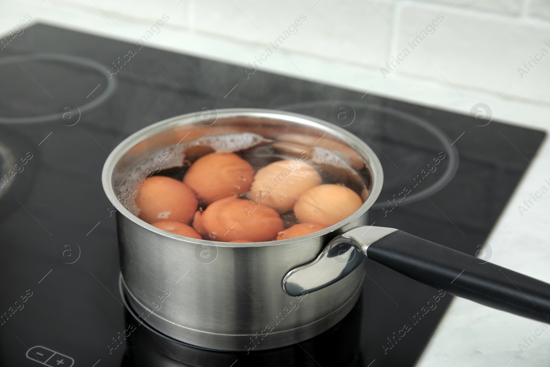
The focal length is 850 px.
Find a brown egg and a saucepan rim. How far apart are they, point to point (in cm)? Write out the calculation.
Brown egg: pixel (238, 220), depth ≈ 50.5 cm
Saucepan rim: pixel (244, 112), depth ≈ 57.2 cm
Difference in the image plane ≈ 7.0 cm
Depth difference = 57.2 - 50.5 = 6.7 cm
Distance = √(difference in the image plane² + depth difference²) = √(7.0² + 6.7²) = 9.7 cm
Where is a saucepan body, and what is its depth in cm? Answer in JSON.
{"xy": [228, 269], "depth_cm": 45.8}
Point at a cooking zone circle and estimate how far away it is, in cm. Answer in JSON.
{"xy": [395, 147], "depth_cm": 68.6}
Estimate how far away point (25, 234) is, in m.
0.574
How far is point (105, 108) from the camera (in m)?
0.731
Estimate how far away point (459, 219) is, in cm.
59.8
